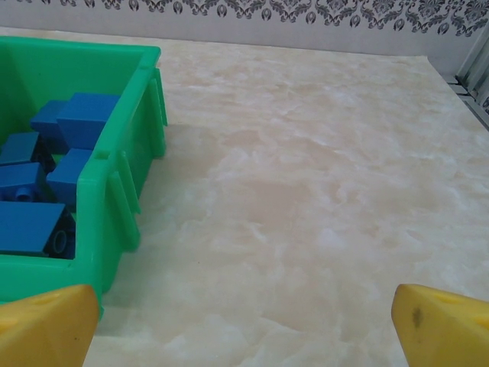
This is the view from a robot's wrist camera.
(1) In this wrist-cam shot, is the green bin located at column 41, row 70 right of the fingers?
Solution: no
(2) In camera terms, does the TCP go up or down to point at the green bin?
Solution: up
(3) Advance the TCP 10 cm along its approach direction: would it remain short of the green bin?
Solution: yes
